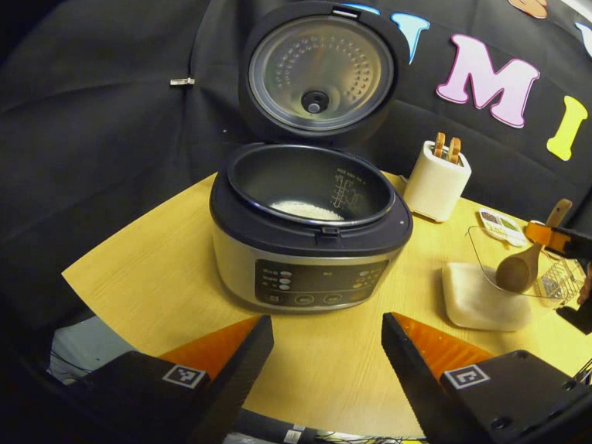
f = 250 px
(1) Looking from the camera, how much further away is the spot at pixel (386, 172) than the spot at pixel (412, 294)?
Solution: 37.7 centimetres
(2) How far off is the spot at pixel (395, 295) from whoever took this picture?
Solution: 34.4 centimetres
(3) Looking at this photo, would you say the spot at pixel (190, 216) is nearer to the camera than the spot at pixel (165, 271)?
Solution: no
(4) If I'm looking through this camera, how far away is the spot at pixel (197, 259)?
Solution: 35.3 centimetres
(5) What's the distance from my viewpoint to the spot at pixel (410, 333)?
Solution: 11.3 centimetres
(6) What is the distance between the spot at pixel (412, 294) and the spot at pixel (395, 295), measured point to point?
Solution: 3.4 centimetres
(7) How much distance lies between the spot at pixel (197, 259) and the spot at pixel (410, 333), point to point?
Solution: 32.0 centimetres
